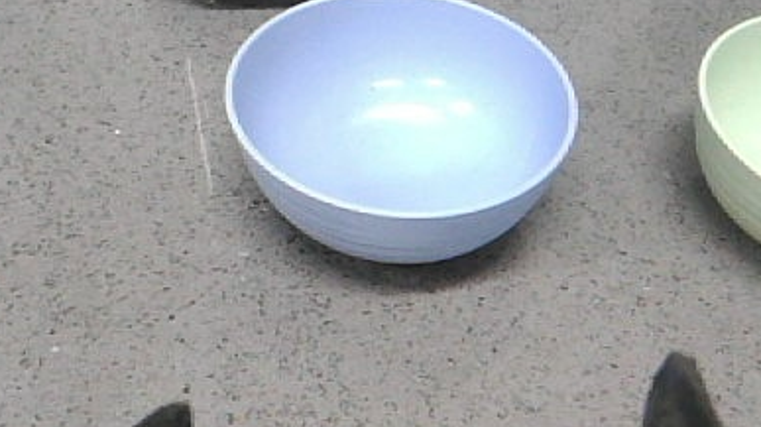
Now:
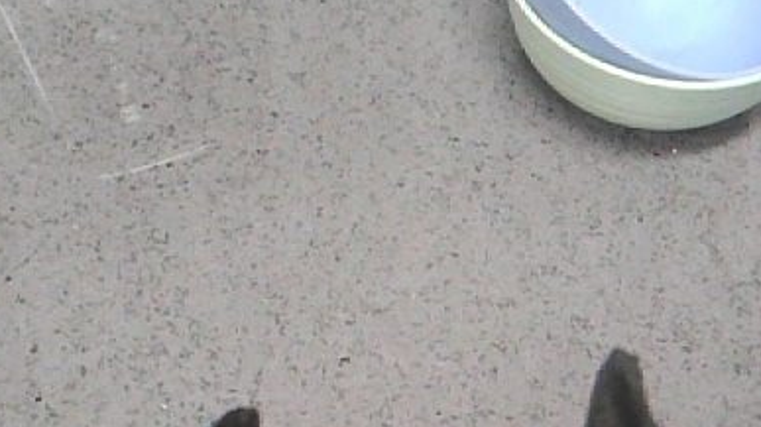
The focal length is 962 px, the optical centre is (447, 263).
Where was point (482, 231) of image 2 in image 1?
[645, 347]
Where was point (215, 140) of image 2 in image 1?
hidden
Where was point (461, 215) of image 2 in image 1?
[623, 328]
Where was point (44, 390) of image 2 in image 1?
out of view
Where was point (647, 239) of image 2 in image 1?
out of view
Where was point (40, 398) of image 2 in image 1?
out of view
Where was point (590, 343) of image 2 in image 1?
out of view
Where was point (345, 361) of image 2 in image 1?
out of view
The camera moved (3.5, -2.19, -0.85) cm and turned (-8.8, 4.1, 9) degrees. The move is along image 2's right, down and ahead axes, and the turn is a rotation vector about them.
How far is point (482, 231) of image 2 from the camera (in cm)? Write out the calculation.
In image 1: (645, 347)
Lens distortion: small
Corrected for the turn = (645, 347) rotated by (8.8, -4.1, -9) degrees = (573, 173)
Parallax in x = 573 − 482 = 91 px
Pixels from centre = 573 − 447 = 126 px
Depth = (focal length × move right − pixels from centre × move ahead) / parallax = (962 × 3.5 − 126 × (-0.85)) / 91 = (3367 − (-107.1)) / 91 = 3474.1 / 91 = 38.2 cm
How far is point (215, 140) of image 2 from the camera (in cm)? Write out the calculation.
In image 1: hidden, so can't triangulate
Depth ≈ 39.8 cm
